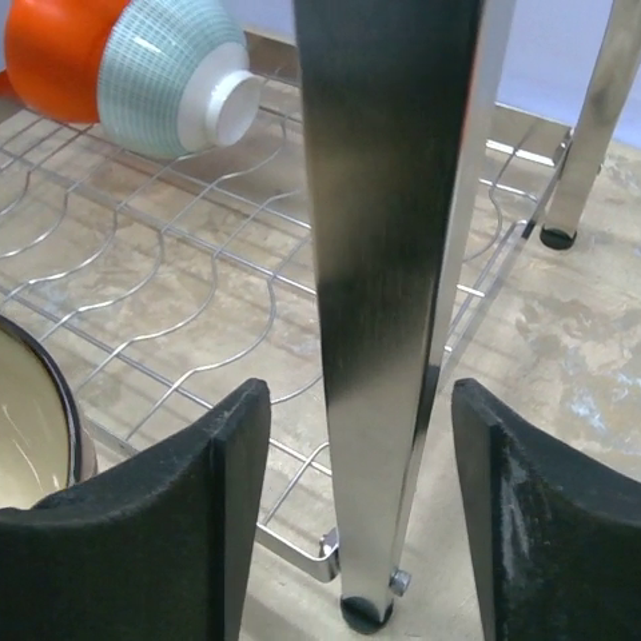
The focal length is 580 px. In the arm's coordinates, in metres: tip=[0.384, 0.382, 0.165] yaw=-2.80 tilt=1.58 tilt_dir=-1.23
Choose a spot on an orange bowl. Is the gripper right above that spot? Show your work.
Orange bowl: at (55, 39)
Spot straight below the gripper: (377, 569)
Error right in the picture ≈ -0.180 m
Error up in the picture ≈ 0.255 m
Picture right, in the arm's axes = (cos(yaw), sin(yaw)) = (cos(-2.80), sin(-2.80)) = (-0.942, -0.335)
Picture up, in the arm's axes = (-sin(yaw), cos(yaw)) = (0.335, -0.942)
Move = error right * picture right + error up * picture up = -0.180 * (-0.942, -0.335) + 0.255 * (0.335, -0.942) = (0.255, -0.180) m
Goal = tip + move = (0.384, 0.382) + (0.255, -0.180) = (0.639, 0.202) m
Length of the move = sqrt(0.255^2 + (-0.180)^2) = 0.312 m
Lined up (within 0.02 m)? 0.312 >= 0.02, so no
